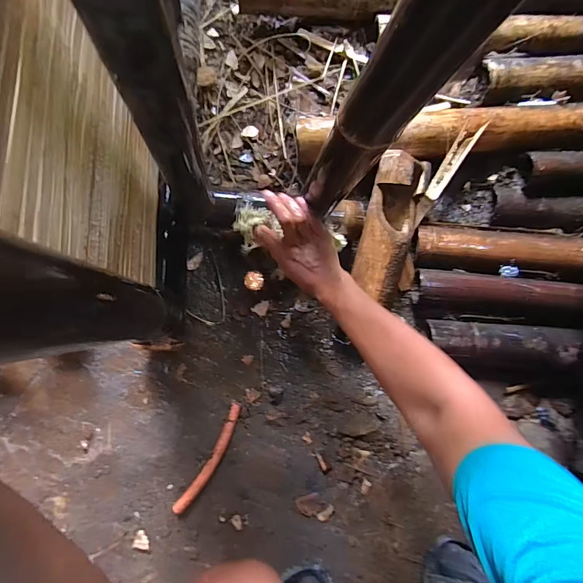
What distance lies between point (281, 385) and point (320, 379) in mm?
68

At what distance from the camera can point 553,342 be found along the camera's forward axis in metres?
0.654

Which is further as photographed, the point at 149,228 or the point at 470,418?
the point at 149,228

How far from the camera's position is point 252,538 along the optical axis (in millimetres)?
617

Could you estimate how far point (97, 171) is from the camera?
338 mm

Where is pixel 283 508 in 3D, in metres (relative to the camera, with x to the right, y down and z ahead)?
(-0.013, 0.353, 0.631)

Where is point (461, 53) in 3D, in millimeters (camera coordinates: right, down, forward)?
(104, -145, 235)

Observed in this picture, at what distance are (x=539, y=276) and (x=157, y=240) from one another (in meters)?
0.649

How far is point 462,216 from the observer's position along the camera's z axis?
717 mm

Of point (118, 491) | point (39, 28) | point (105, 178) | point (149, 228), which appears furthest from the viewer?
point (118, 491)

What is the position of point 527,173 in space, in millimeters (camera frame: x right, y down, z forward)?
(408, -204, 669)

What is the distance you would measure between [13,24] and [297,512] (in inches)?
26.72

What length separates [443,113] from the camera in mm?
662

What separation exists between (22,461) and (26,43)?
629mm

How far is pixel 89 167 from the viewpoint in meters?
0.321

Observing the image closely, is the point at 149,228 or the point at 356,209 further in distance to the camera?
the point at 356,209

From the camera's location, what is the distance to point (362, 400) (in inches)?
26.23

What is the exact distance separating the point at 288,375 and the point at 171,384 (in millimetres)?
198

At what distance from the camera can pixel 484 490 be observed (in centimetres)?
28.3

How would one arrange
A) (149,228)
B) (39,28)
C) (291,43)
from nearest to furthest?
(39,28), (149,228), (291,43)

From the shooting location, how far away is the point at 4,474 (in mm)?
609

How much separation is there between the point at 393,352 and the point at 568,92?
598 millimetres
